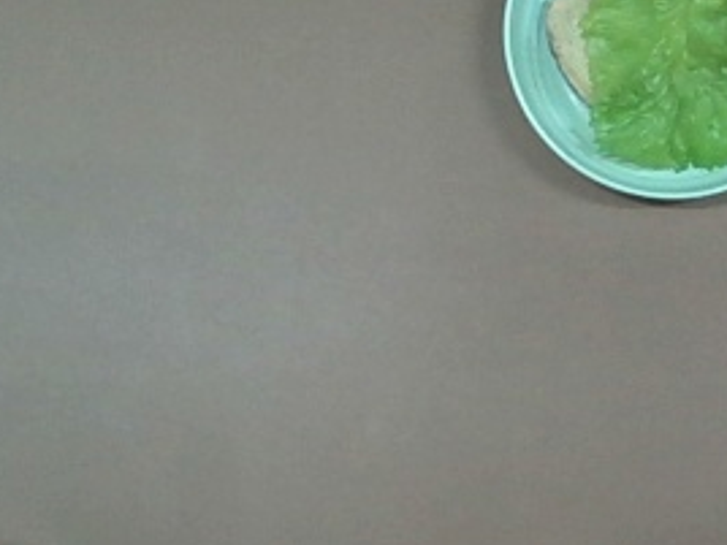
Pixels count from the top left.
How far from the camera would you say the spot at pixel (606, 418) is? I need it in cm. 61.7 cm
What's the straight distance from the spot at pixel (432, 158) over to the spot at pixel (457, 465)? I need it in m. 0.187 m
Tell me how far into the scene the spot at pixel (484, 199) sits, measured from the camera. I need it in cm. 64.7 cm
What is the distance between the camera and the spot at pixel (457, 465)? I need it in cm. 62.7 cm
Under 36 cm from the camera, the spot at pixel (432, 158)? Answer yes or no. No
